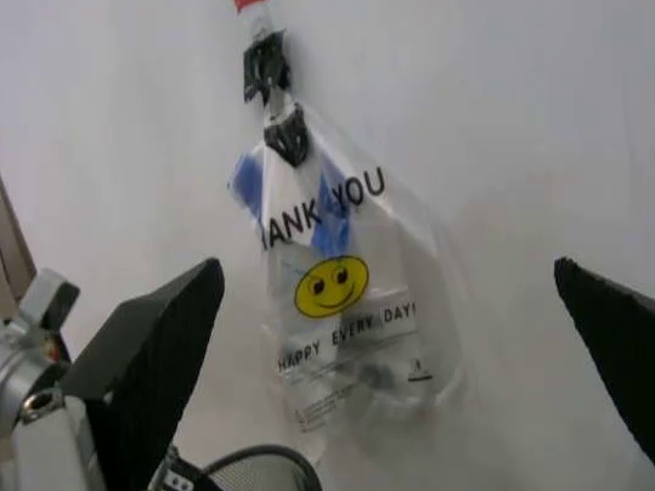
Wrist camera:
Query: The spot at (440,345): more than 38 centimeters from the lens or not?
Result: Yep.
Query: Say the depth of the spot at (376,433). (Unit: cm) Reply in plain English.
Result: The z-distance from the camera to the spot at (376,433) is 61.7 centimeters.
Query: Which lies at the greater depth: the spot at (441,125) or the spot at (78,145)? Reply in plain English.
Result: Of the spot at (441,125) and the spot at (78,145), the more remote from the camera is the spot at (78,145).
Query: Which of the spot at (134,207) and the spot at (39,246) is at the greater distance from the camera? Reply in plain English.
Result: In this photo, of the spot at (134,207) and the spot at (39,246), the more distant one is the spot at (39,246).
